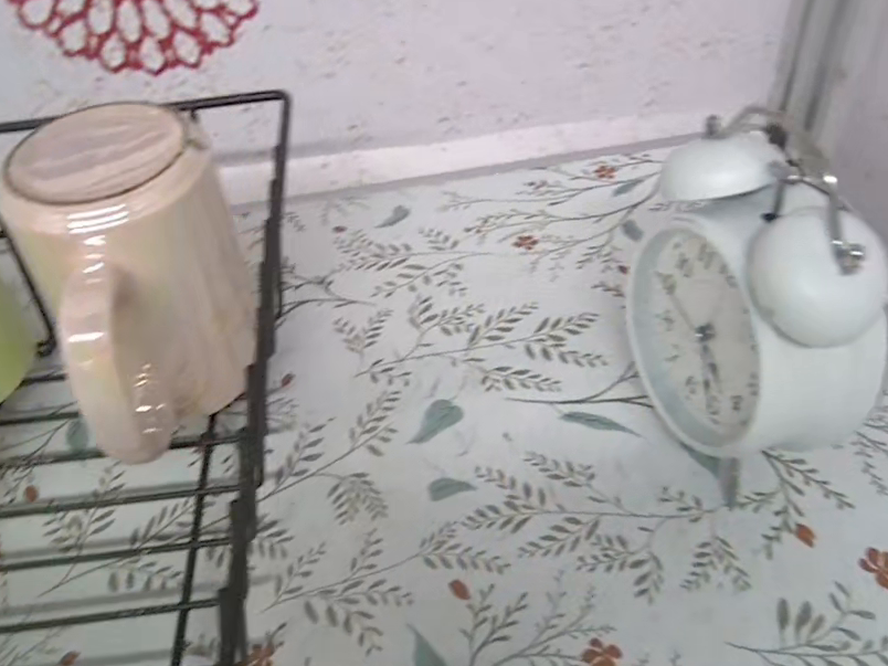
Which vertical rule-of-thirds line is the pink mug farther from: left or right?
right
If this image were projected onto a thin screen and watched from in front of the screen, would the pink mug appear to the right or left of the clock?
left
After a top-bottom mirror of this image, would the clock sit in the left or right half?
right
